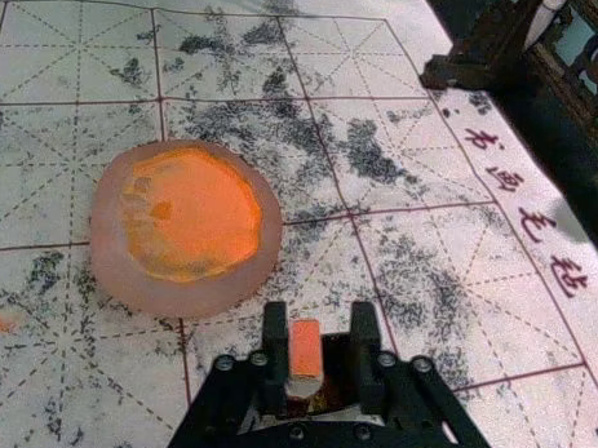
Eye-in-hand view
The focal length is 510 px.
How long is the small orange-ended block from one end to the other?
My estimate is 0.021 m.
